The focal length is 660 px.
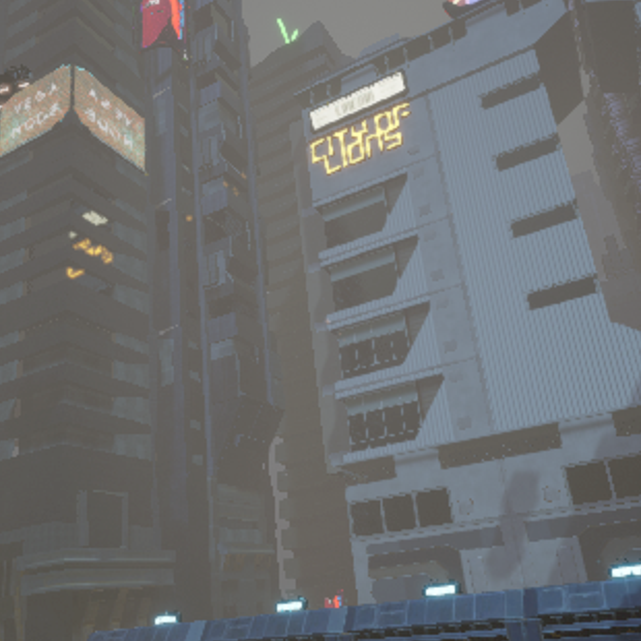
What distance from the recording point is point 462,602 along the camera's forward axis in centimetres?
2032

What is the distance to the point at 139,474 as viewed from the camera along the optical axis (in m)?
47.7

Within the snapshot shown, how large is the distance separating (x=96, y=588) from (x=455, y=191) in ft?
129

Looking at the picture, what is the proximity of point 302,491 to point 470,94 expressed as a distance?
137ft

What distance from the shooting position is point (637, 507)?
4111 cm

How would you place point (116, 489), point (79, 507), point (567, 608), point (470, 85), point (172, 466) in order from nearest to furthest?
point (567, 608) < point (79, 507) < point (116, 489) < point (172, 466) < point (470, 85)

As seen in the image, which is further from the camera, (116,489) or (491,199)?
(491,199)

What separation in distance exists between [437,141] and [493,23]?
11187 millimetres

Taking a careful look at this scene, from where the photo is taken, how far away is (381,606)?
70.5 feet

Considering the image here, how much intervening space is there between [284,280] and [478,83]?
31.3 m

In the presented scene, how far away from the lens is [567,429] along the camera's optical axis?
44429 mm

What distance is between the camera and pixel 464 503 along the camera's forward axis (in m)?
45.9

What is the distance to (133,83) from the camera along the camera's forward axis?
202 feet

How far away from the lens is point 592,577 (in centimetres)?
4094

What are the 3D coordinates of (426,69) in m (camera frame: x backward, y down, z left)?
(-59.32, -21.76, -9.24)

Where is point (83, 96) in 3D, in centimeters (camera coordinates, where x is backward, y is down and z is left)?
(-5449, -1801, 1923)

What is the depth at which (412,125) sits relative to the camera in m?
58.2

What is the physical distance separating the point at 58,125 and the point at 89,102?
3.90 m

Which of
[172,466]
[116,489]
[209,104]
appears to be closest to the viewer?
[116,489]

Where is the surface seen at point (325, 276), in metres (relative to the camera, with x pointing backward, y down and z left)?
(-61.16, -3.92, -0.42)

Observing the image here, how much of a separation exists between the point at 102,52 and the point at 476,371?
4178 cm

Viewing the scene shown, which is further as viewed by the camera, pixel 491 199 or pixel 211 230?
pixel 211 230

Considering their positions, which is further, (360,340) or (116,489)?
(360,340)
